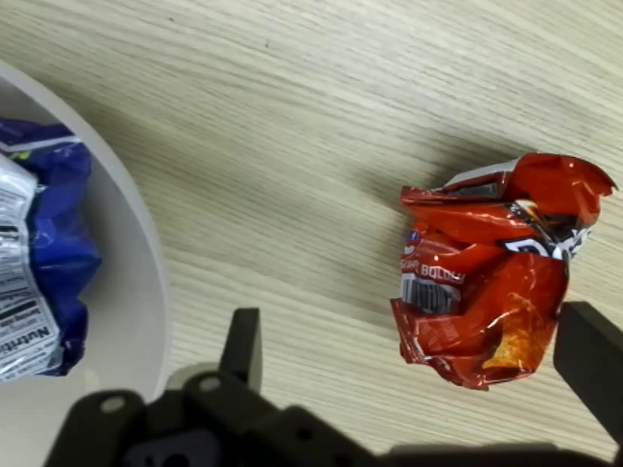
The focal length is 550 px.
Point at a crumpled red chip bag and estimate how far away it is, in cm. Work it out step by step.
Position in the image: (490, 278)
Edge pixels: (432, 367), (524, 154)
Size in pixels = √((524 - 432)² + (367 - 154)²) = 232 px
True size ≈ 10.2 cm
Distance from the camera = focal length · true size / size in pixels = 550 · 10.2 / 232 = 24.2 cm
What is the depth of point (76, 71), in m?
0.242
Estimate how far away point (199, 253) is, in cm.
28.2
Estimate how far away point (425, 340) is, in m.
0.251
